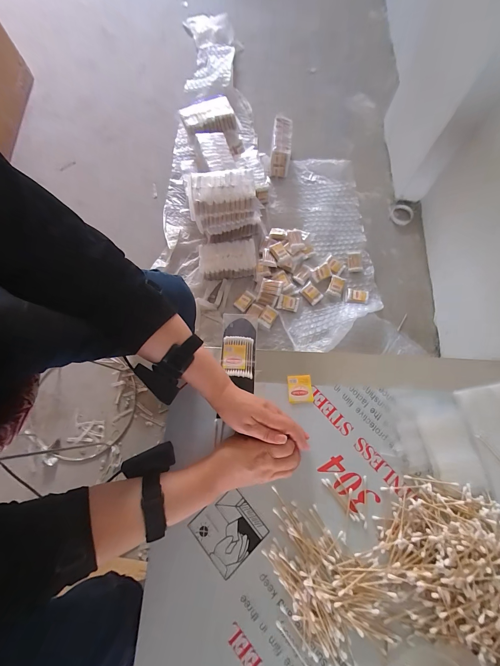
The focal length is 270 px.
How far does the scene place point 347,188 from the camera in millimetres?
1134

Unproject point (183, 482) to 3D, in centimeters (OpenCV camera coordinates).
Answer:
(-8.7, 19.8, 36.1)

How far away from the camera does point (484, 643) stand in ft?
1.098

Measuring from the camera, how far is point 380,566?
0.388 meters

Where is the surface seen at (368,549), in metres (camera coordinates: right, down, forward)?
(0.173, 0.315, 0.399)

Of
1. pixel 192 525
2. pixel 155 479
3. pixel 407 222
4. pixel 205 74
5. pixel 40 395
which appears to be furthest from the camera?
pixel 205 74

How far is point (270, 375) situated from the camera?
482mm

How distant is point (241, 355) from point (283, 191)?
894mm

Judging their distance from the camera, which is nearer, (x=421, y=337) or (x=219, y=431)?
(x=219, y=431)

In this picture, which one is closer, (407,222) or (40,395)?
(40,395)

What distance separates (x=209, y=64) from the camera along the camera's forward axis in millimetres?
1316

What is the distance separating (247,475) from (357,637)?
0.861 feet

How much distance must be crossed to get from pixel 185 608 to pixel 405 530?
1.172ft

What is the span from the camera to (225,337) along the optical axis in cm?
49.9

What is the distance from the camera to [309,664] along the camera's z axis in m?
0.364

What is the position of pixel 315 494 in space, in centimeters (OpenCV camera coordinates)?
(10.1, 25.1, 42.4)

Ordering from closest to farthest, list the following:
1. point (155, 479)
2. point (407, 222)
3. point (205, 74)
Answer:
1. point (155, 479)
2. point (407, 222)
3. point (205, 74)

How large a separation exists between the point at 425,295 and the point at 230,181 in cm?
77.2

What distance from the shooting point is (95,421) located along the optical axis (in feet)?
2.889

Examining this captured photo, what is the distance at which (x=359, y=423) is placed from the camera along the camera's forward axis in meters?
0.457

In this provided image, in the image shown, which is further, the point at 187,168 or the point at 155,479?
the point at 187,168

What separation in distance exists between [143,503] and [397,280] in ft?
3.377

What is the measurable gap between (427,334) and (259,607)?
0.918 meters
